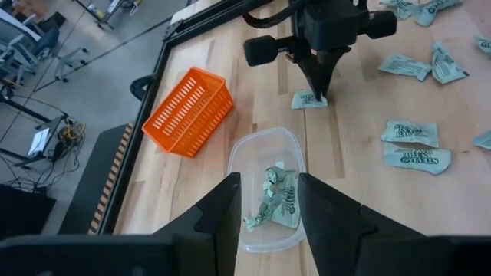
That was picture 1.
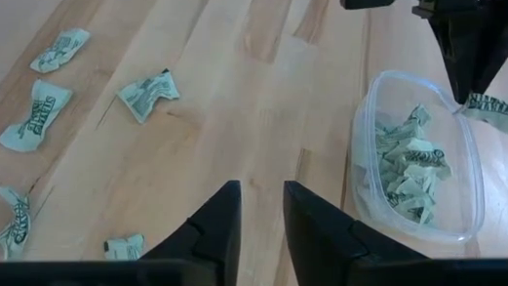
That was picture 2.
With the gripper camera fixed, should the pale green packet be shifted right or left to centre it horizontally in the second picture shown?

right

